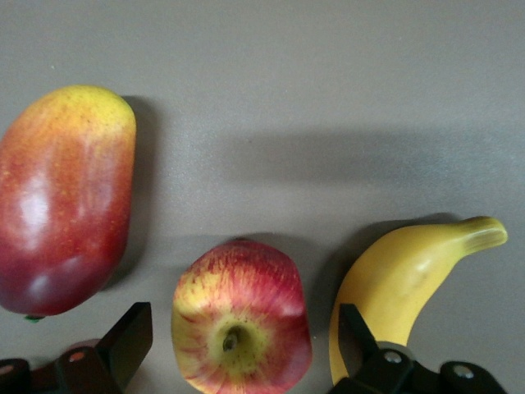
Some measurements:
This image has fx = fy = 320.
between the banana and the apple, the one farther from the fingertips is the banana.
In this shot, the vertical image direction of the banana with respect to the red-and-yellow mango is down.
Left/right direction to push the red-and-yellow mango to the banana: right.
